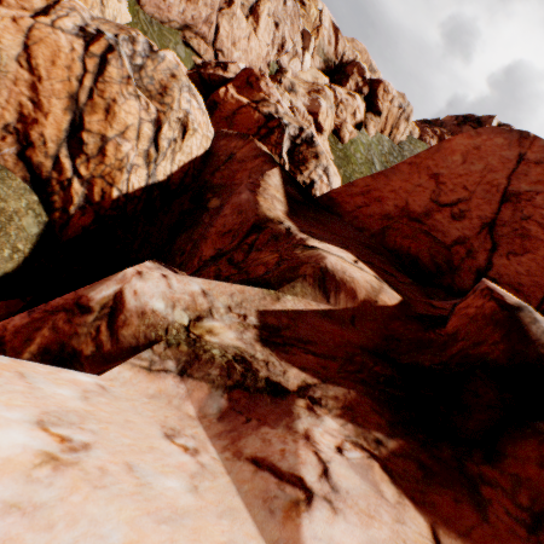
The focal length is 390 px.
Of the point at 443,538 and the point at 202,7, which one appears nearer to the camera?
the point at 443,538

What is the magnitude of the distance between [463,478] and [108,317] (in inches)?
306

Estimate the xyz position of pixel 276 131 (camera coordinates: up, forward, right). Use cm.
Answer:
(922, 2506, 31)

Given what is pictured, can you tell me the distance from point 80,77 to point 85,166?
11.8ft

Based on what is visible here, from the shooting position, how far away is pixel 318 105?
39.1 metres

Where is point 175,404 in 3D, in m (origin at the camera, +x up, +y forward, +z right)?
(-2.55, 7.56, -1.85)

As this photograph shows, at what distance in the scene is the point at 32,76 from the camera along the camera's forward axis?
1531 cm

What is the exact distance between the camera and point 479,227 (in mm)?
19759

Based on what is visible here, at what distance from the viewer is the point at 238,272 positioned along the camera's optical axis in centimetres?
1324

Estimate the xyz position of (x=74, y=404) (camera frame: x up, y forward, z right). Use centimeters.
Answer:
(-186, 554, -277)

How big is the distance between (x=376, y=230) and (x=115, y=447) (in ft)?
64.2

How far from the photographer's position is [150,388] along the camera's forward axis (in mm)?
7554

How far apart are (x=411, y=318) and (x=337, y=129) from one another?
120 feet

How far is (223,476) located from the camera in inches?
229

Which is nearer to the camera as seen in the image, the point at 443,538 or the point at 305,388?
the point at 443,538

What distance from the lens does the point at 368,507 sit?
227 inches

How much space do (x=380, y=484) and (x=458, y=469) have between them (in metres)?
1.75

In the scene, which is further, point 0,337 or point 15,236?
point 15,236

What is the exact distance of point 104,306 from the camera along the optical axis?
29.1 ft

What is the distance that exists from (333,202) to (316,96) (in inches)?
861

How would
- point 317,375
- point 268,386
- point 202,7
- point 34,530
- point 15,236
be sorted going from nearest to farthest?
1. point 34,530
2. point 268,386
3. point 317,375
4. point 15,236
5. point 202,7

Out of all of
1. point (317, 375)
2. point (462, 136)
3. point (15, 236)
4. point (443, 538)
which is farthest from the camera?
point (462, 136)

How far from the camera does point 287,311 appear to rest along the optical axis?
36.2 ft
